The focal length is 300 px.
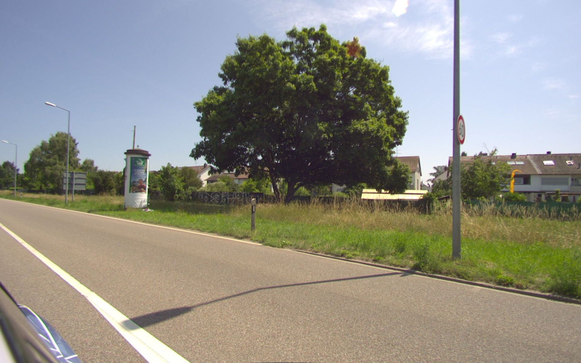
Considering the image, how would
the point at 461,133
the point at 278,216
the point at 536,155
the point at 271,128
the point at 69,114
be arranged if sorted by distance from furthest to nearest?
the point at 536,155
the point at 69,114
the point at 271,128
the point at 278,216
the point at 461,133

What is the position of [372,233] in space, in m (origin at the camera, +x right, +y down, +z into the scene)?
(2.89, 1.72, 10.08)

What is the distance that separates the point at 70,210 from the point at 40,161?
207 ft

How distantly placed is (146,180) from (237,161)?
8.21m

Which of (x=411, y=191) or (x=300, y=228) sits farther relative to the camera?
(x=411, y=191)

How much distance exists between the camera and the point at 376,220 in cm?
1121

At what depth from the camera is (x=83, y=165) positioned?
73.4 m

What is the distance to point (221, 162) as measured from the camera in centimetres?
2643

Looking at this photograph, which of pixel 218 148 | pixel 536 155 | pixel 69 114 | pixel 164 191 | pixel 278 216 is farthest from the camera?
pixel 536 155

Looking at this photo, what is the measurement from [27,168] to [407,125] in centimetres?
7977

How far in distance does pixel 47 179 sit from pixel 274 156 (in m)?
63.2

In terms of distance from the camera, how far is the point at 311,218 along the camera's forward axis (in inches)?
506

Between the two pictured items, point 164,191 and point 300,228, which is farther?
point 164,191

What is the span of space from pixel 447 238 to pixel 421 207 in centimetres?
2328

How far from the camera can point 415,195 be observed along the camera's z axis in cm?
3054

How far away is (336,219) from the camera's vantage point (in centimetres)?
1176

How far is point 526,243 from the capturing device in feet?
26.1

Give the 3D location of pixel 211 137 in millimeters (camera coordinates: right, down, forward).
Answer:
(-6269, -3483, 25368)

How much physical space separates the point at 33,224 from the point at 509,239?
18389 mm

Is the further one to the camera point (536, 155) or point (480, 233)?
point (536, 155)

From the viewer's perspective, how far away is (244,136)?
66.2 ft

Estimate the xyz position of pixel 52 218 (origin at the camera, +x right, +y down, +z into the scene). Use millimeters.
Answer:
(-12401, 1983, 16061)

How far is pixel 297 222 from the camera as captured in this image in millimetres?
13069
